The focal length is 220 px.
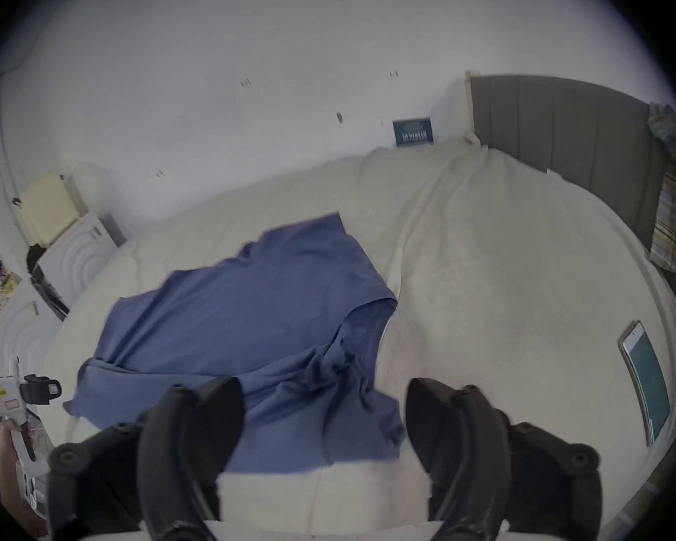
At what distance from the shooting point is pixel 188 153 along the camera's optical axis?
0.851 m

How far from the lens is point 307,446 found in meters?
0.150

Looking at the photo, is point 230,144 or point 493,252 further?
point 230,144

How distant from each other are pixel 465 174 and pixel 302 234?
0.414 m

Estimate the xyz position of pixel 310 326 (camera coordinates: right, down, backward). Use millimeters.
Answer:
(-31, 64, -249)

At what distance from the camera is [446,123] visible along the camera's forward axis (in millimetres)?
804

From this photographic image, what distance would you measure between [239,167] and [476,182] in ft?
3.198

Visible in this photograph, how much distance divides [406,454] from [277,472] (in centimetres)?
10.6

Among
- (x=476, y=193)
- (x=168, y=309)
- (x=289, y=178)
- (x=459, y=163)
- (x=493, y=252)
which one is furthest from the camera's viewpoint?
(x=289, y=178)

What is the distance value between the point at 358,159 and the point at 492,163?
48.1cm

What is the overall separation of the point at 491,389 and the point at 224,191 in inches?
48.14

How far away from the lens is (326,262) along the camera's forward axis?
1.043ft

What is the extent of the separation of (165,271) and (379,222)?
1.731 ft

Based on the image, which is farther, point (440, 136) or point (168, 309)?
point (440, 136)

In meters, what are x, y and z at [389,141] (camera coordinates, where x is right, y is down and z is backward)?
(0.237, -0.573, -0.879)

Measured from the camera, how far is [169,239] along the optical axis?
0.651 m

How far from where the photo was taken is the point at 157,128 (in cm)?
72.9

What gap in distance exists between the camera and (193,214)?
802mm

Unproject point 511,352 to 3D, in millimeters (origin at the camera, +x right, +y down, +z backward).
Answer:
(175, 79, -170)

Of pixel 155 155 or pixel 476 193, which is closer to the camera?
pixel 476 193

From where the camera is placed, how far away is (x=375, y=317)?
23.7 centimetres

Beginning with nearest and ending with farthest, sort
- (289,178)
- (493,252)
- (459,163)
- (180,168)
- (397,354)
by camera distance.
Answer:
1. (397,354)
2. (493,252)
3. (459,163)
4. (289,178)
5. (180,168)

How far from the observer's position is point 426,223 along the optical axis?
34.6 cm
